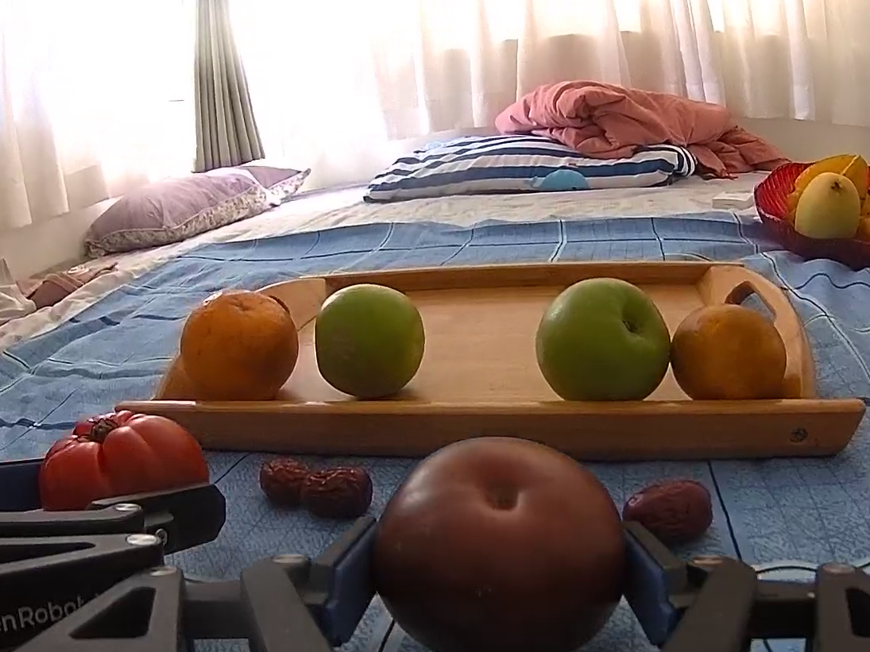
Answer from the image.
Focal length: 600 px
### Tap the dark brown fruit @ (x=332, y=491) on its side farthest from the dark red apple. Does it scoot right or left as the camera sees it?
Right.

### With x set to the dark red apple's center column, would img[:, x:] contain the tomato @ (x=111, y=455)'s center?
No.

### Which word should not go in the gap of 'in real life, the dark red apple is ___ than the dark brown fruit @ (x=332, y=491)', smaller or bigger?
Smaller.

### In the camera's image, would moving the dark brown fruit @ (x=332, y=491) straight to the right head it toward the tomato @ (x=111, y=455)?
No.

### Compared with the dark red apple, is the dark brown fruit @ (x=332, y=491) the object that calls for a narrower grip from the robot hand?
Yes.

